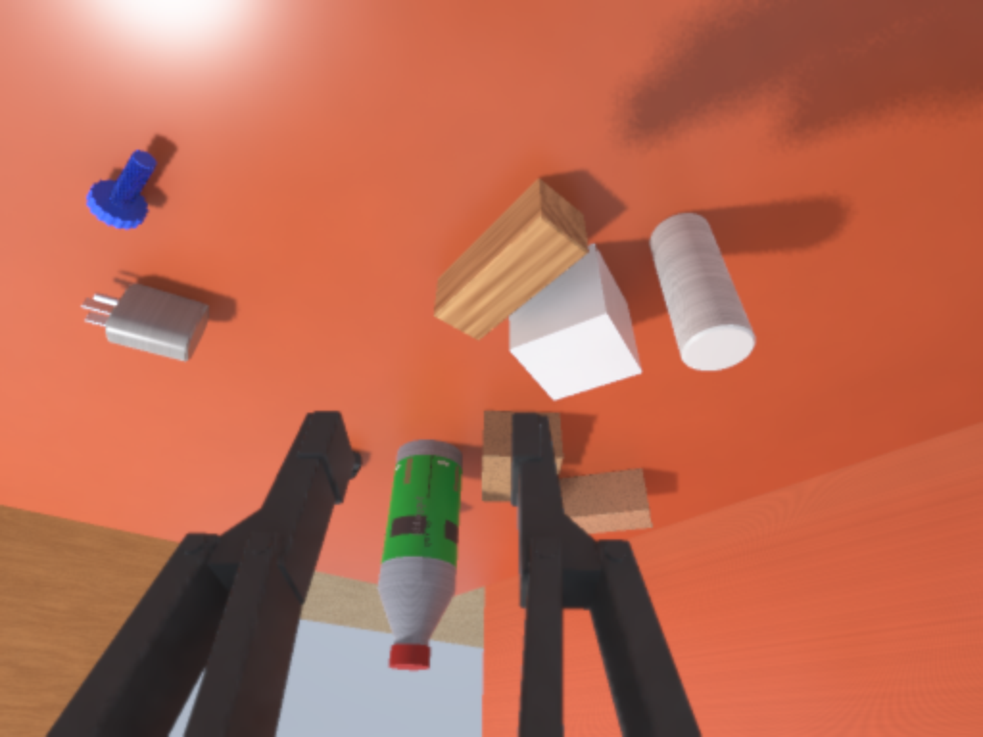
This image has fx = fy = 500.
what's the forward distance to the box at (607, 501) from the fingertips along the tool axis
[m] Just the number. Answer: 0.176
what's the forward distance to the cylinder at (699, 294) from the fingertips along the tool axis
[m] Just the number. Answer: 0.095
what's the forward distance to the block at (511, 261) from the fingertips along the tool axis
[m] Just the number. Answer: 0.122
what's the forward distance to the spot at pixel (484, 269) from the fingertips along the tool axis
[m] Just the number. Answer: 0.124
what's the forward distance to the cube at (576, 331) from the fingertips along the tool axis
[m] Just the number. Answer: 0.106
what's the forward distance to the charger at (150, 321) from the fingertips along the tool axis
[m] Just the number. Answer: 0.133
